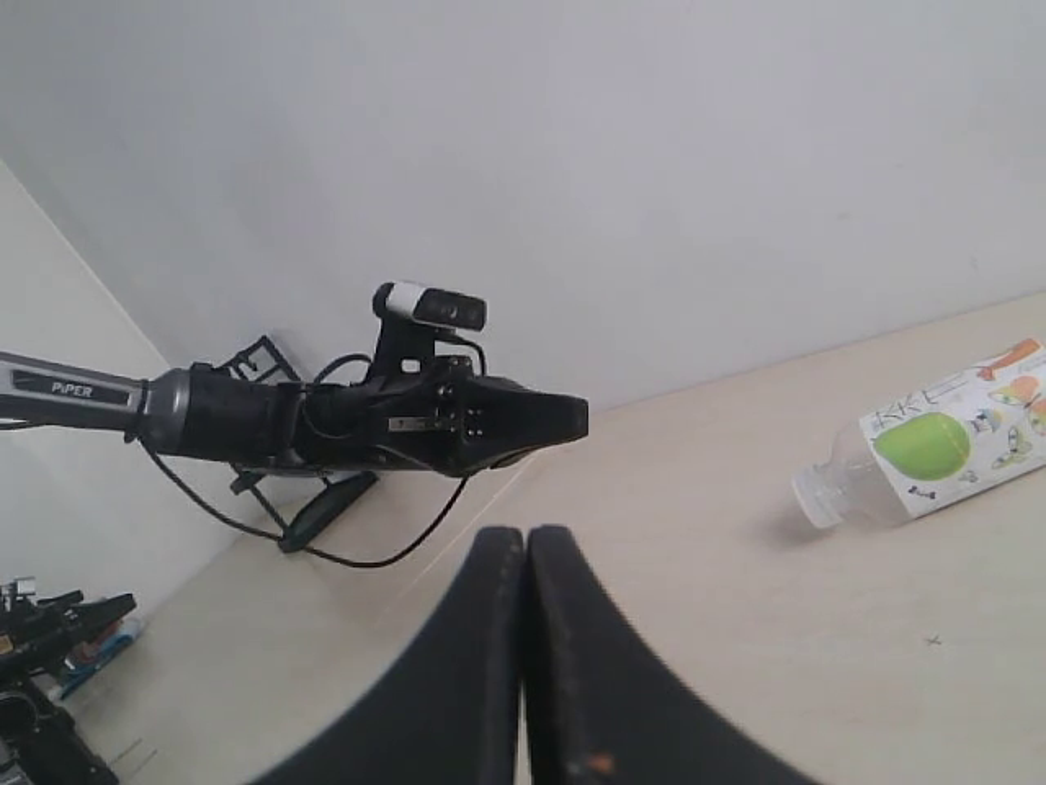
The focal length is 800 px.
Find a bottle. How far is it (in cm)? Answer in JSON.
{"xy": [968, 432], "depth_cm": 48.0}
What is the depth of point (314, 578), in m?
1.33
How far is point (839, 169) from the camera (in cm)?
72.6
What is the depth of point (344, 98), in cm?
105.9
